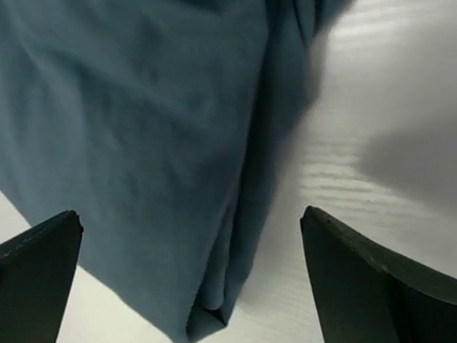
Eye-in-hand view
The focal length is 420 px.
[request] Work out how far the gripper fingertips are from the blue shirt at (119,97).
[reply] 2.8 inches.
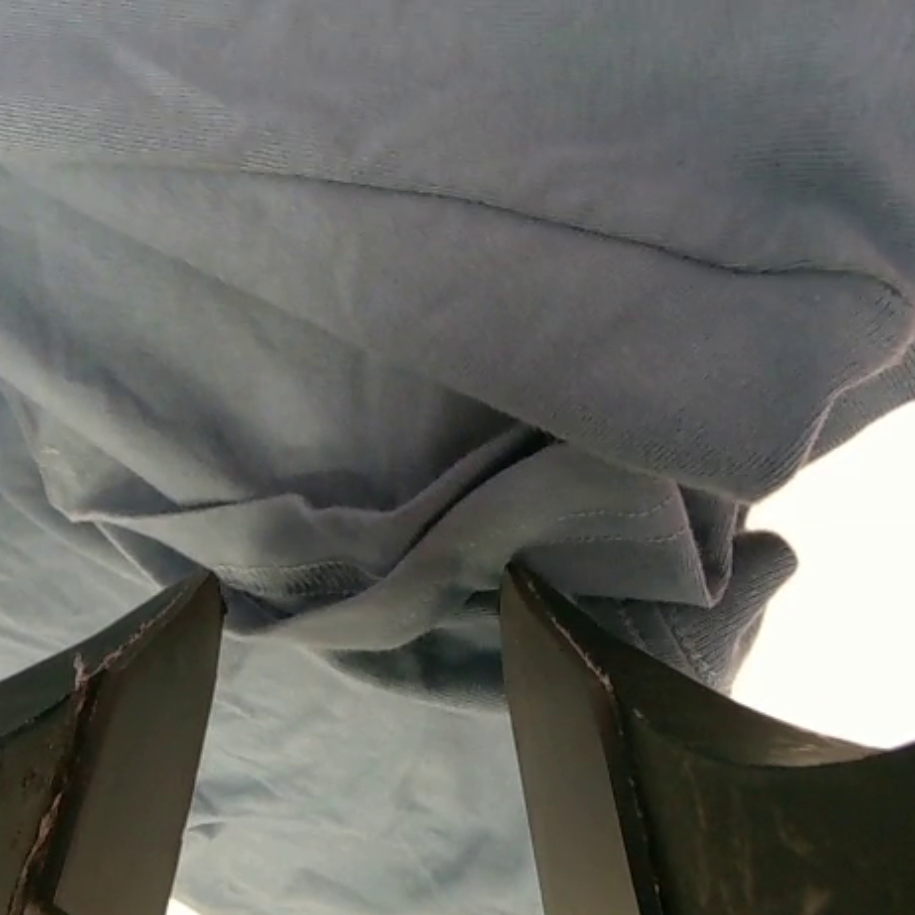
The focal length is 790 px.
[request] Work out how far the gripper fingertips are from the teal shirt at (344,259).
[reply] 2.3 inches.
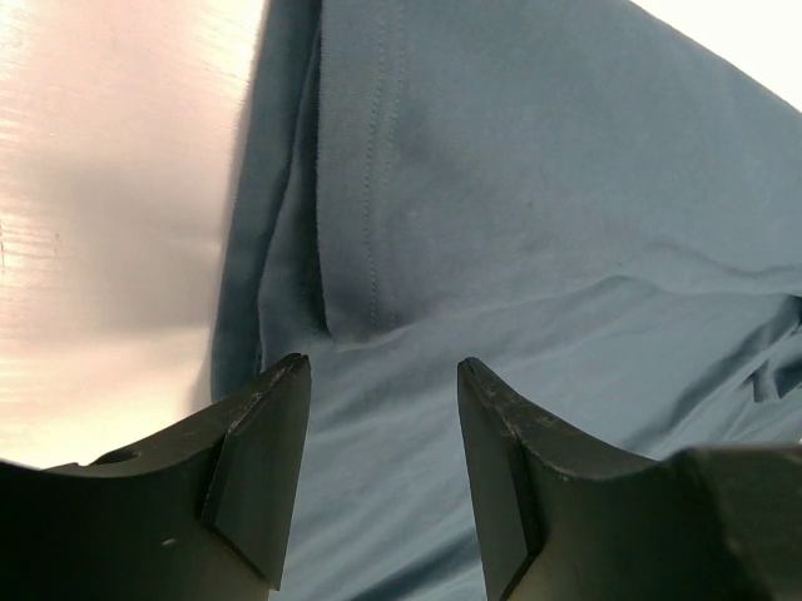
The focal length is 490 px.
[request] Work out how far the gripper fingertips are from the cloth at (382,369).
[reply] 1.4 inches.
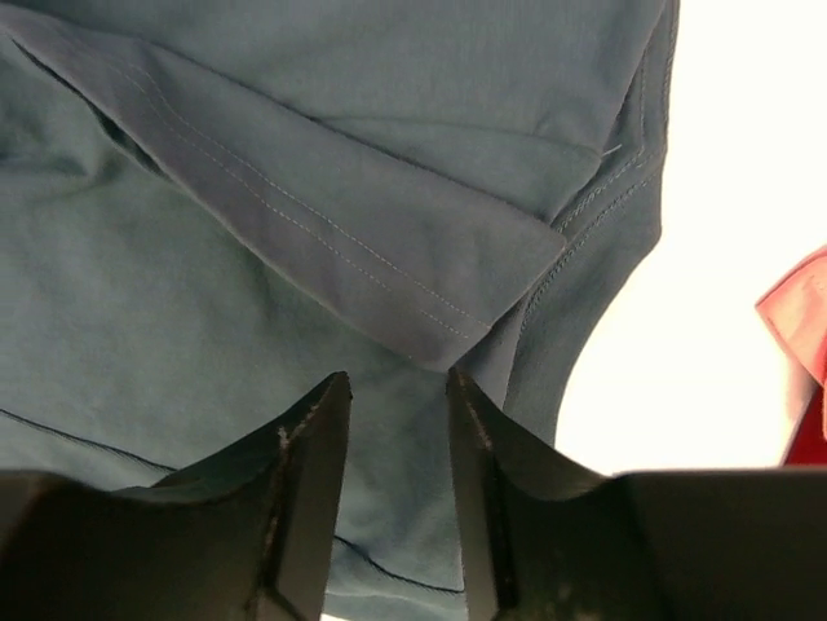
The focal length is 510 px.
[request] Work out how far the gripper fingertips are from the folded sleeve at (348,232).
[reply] 1.8 inches.
